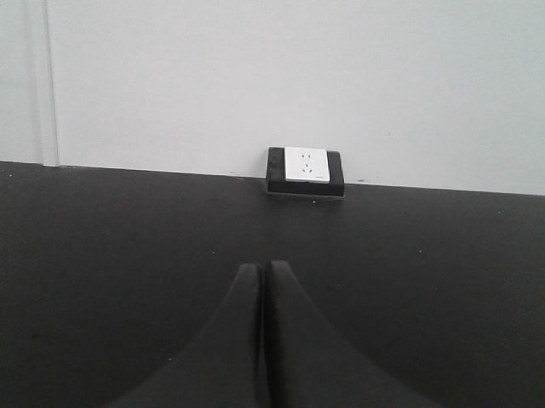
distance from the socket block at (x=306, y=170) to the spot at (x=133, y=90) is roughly 14.5 inches
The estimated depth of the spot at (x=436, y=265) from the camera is 22.5 inches.
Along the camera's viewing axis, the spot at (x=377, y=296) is 19.2 inches out.
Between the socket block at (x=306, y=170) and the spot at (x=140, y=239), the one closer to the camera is the spot at (x=140, y=239).
